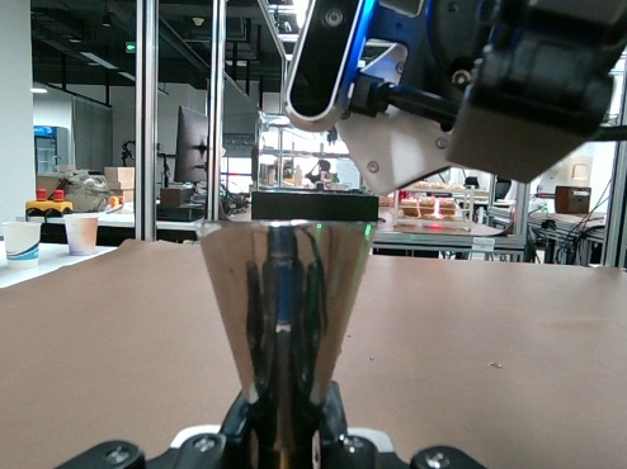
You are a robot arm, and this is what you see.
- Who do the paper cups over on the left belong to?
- The photo can't tell me who owns those cups.
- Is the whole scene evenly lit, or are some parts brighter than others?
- It's uneven, with a dark ceiling at the upper left and very bright, washed-out areas in the background.
- For the log: distance between the spot at pixel 319,69 and the spot at pixel 347,3, in centimeters?
- About 2.6 centimeters.
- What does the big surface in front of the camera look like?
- It's a wide, flat, plain brown tabletop that looks covered in something like paper.
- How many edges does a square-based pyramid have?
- Eight edges
